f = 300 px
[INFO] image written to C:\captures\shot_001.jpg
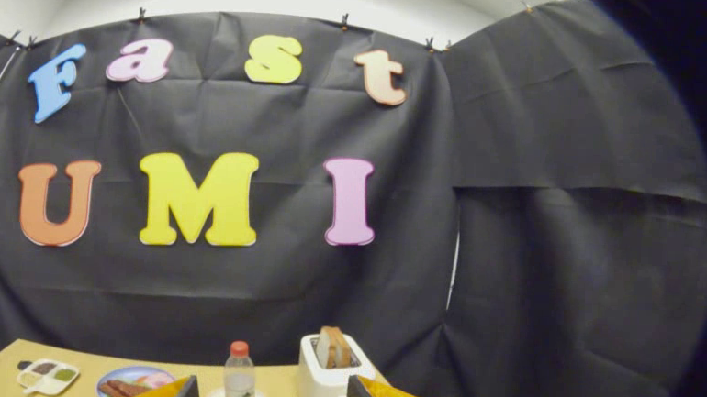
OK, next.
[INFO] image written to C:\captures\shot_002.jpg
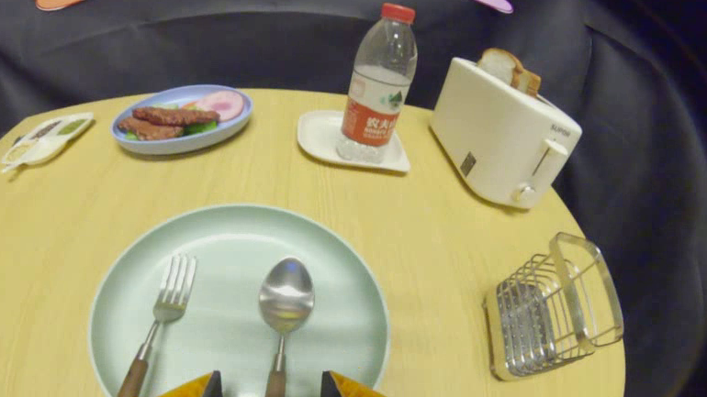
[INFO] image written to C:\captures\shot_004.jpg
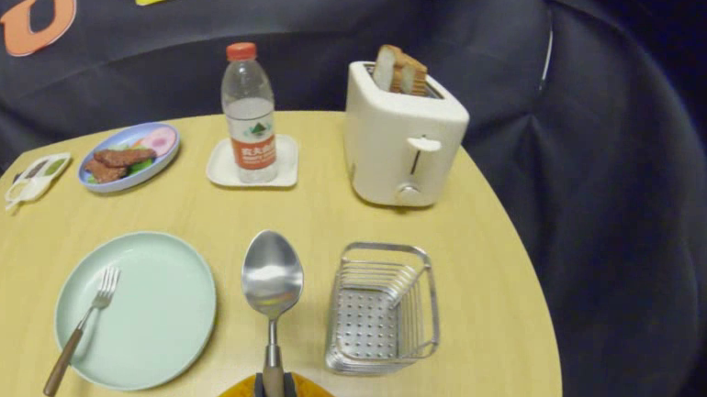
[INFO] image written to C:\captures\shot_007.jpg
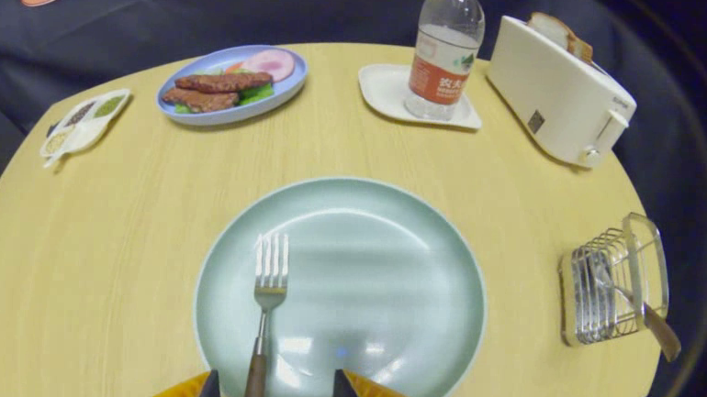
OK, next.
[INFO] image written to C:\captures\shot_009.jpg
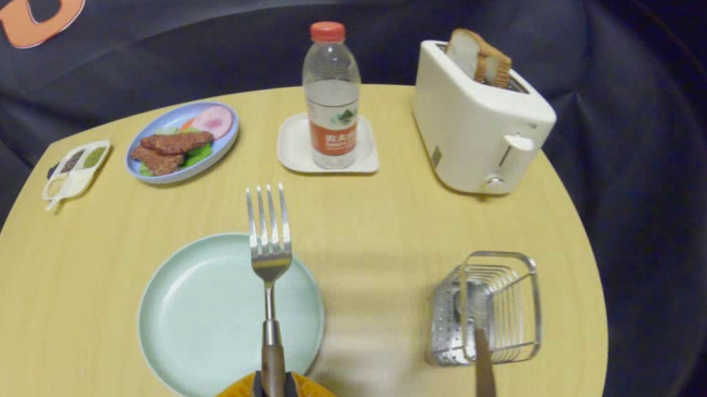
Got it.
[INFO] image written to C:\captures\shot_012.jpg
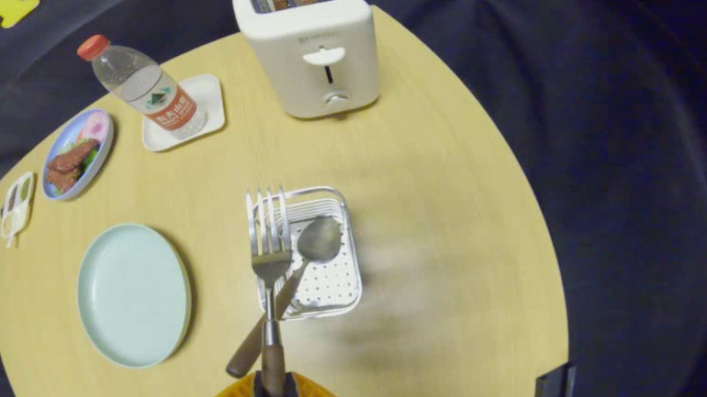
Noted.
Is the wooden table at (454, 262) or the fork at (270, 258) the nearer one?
The fork.
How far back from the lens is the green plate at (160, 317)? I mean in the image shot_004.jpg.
Around 9.2in.
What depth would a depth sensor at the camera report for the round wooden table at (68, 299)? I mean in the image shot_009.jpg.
Around 9.8in.
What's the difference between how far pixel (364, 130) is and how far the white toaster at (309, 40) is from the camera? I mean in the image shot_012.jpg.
Around 5.2in.
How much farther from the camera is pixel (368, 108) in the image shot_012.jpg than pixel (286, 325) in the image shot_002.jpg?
7.8in.
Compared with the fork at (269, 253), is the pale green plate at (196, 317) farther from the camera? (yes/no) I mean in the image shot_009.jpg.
Yes.
